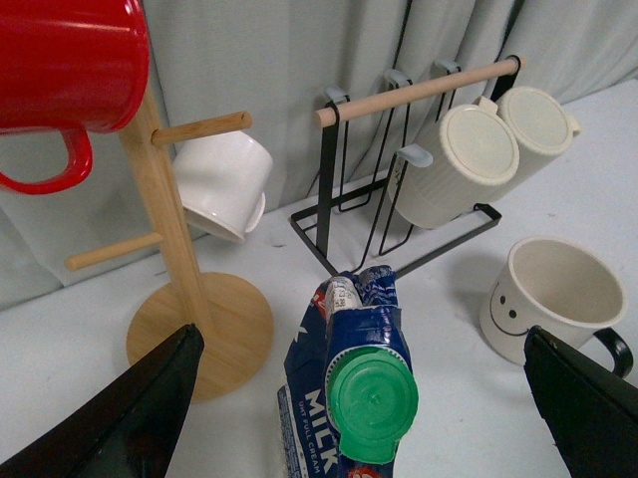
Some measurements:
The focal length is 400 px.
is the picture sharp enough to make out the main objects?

yes, the main objects are reasonably clear and easy to make out.

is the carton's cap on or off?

the green cap is on the carton.

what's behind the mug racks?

a pale grey curtain

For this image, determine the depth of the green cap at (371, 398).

0.129 metres

